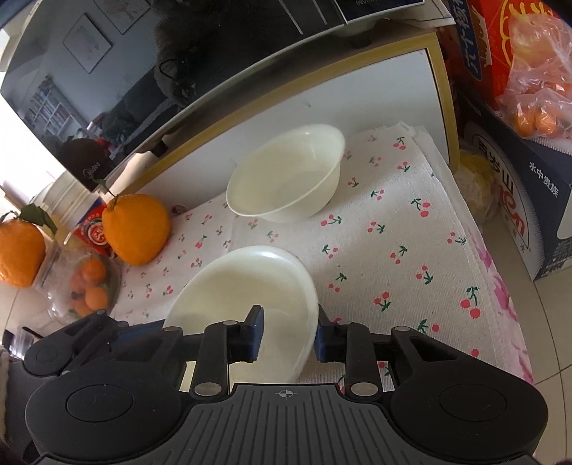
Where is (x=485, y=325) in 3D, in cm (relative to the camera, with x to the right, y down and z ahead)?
(10.6, 4.2, 10.9)

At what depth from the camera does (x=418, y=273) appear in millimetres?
150

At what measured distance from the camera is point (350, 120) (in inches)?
10.65

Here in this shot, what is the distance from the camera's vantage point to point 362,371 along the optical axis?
64mm

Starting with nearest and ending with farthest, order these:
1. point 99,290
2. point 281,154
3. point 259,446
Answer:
point 259,446
point 281,154
point 99,290

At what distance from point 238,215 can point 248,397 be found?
24.5 cm

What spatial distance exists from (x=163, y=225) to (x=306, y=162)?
20.4 centimetres

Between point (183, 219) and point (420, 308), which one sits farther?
point (183, 219)

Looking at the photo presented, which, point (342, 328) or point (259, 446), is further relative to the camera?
point (342, 328)

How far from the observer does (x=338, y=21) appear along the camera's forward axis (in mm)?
154

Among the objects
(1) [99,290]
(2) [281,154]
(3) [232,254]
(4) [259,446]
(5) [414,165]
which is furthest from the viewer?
(1) [99,290]

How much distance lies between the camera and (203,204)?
0.344m

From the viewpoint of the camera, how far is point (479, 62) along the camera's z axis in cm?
26.2

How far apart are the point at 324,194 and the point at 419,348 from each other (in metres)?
0.142

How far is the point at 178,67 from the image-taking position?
0.629ft

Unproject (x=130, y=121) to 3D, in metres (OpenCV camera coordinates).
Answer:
(-0.168, -0.135, 0.228)

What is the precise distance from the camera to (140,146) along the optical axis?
0.251 m

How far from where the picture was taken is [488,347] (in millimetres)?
102

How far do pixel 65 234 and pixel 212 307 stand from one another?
12.73 inches

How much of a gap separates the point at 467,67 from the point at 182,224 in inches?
21.33

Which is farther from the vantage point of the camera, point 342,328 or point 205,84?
point 205,84

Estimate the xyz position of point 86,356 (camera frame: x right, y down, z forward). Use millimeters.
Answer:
(-125, 68, 121)

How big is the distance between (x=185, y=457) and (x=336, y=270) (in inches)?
6.36
